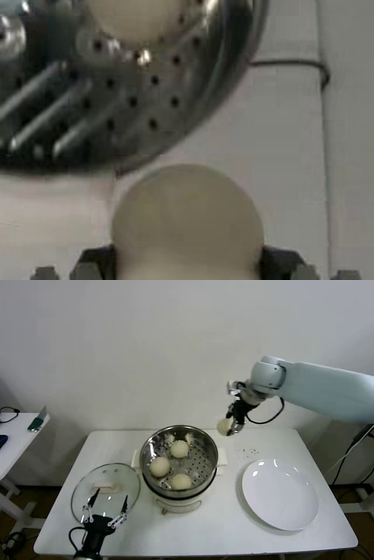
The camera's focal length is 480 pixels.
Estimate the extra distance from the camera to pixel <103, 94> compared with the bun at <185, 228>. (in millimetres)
142
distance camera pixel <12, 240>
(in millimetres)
283
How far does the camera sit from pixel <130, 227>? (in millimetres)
221
